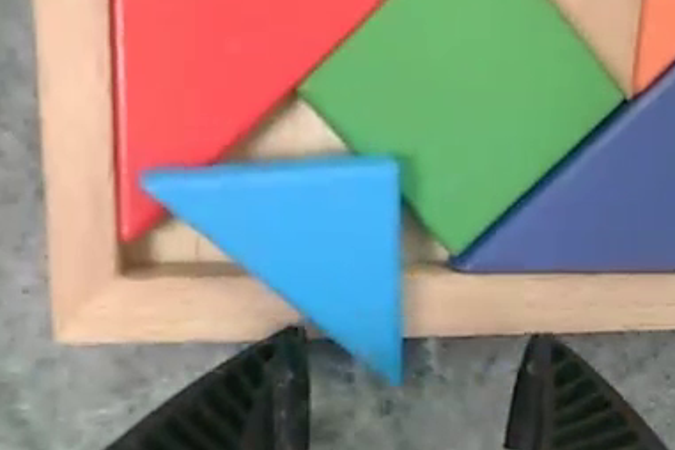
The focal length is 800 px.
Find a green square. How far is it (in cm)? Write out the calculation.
Pixel: (470, 80)
Opposite edges: (387, 0), (545, 170)
Apparent span = √((545 − 387)² + (170 − 0)²) = 232 px
Actual span ≈ 3.6 cm
Depth = focal length × actual span / apparent span = 800 × 3.6 / 232 = 12.4 cm
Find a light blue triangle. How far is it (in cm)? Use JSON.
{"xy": [312, 225], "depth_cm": 11.3}
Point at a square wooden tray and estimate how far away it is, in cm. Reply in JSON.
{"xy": [167, 287], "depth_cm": 12.0}
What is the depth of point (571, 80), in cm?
12.2
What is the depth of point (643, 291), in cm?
13.2
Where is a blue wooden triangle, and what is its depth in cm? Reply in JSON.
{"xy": [656, 195], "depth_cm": 12.9}
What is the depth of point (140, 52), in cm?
10.9
